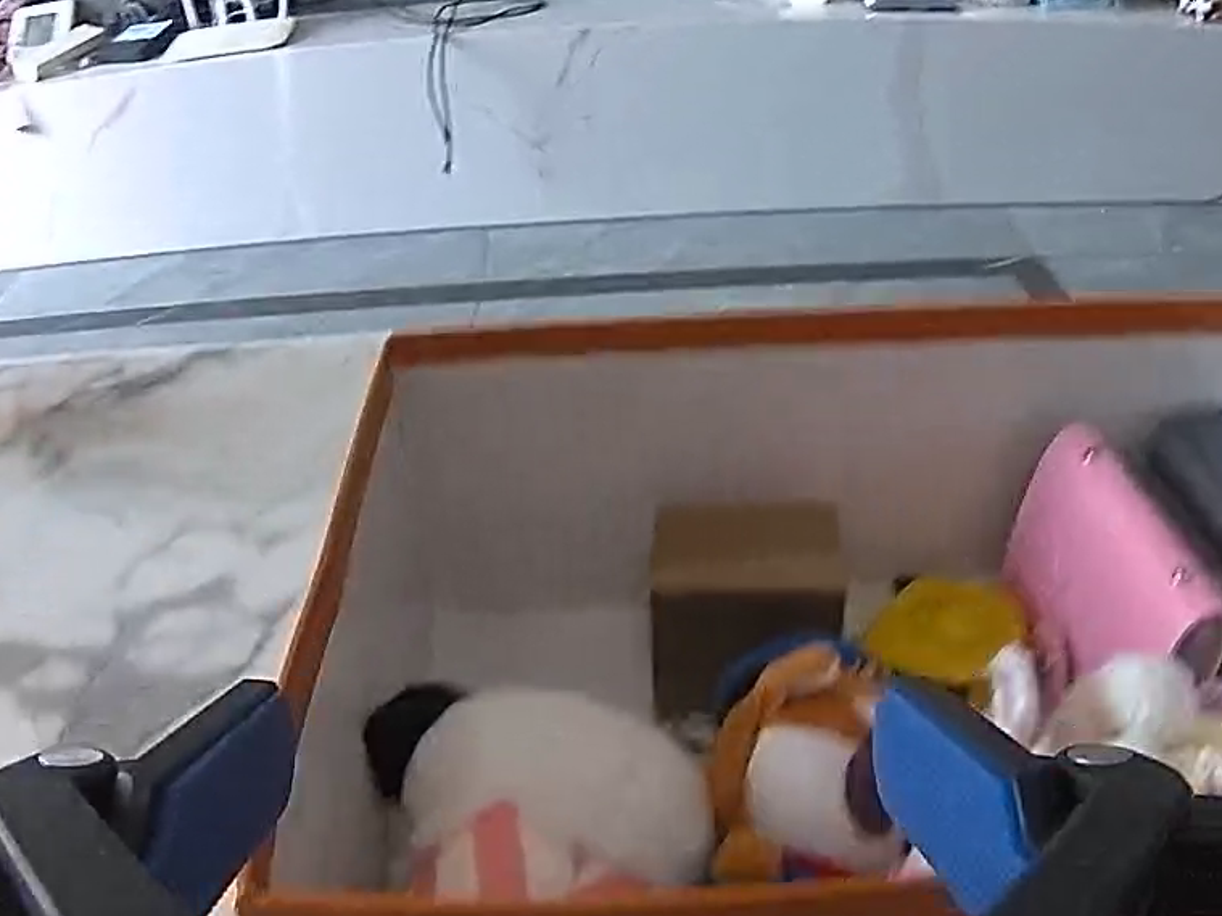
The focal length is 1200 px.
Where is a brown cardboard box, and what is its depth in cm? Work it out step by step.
Position in the image: (733, 575)
Edges: (650, 612), (843, 608)
Apparent span = sqrt((843 - 650)^2 + (612 - 608)^2) = 193 px
Real span ≈ 5.6 cm
Distance = focal length * real span / apparent span = 1200 * 5.6 / 193 = 34.8 cm
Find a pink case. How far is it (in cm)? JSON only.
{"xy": [1110, 583], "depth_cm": 33.0}
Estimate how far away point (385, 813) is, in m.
0.288
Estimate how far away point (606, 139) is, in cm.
177.5
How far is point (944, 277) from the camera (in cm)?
161.7
